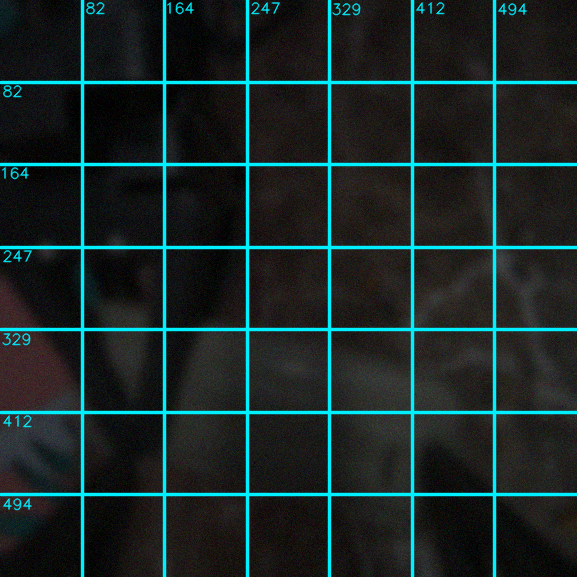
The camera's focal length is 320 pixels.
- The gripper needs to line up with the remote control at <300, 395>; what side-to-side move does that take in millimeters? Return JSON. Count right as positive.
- {"right_mm": 8}
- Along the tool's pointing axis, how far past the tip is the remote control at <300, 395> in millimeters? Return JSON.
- {"value_mm": 13}
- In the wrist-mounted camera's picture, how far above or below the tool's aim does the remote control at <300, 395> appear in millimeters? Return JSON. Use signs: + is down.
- {"down_mm": -12}
